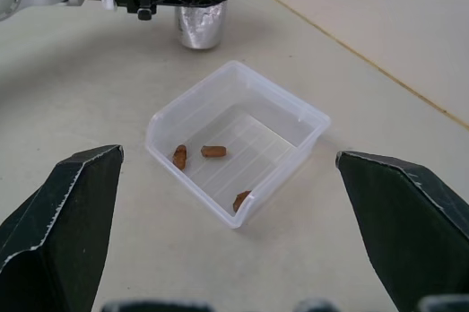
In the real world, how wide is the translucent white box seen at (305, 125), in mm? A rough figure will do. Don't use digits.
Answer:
One hundred five millimetres.
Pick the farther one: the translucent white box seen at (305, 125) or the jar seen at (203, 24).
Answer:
The jar.
